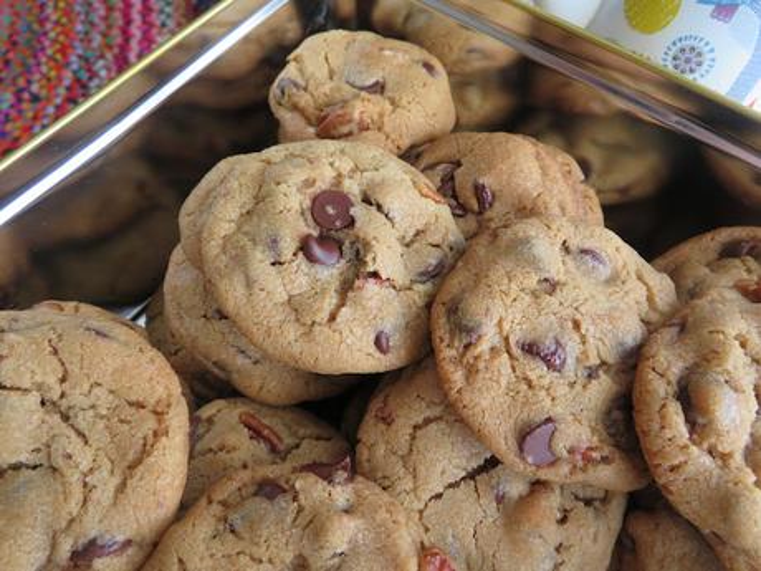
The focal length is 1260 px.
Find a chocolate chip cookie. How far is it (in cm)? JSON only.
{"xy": [295, 525], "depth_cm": 31.8}
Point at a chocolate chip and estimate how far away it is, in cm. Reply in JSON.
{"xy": [98, 551], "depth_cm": 31.1}
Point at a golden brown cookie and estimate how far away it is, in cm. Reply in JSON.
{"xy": [323, 254], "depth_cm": 34.3}
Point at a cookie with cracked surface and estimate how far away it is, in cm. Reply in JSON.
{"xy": [551, 348], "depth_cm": 33.4}
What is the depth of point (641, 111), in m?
0.39
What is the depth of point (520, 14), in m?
0.40
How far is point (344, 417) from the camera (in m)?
0.39
